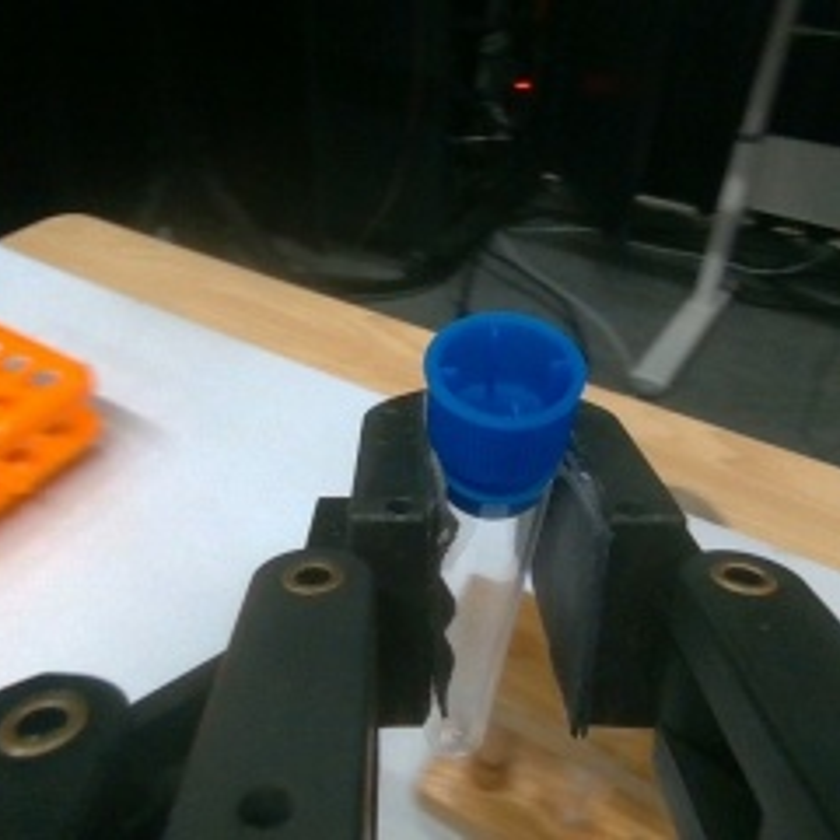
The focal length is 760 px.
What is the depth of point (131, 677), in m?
0.284
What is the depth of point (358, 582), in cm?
6.5
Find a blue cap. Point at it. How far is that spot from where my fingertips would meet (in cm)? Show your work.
Where the fingertips would meet: at (467, 463), depth ≈ 11.2 cm
Blue cap: at (505, 365), depth ≈ 7.3 cm
Forward = object depth - fingertip depth = 7.3 - 11.2 = -3.9 cm
Right of the fingertips ≈ 0.1 cm
Down from the fingertips ≈ -1.2 cm
Total distance = √(forward² + right² + down²) = √((-3.9)² + 0.1² + (-1.2)²) = 4.1 cm
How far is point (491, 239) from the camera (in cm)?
194.9
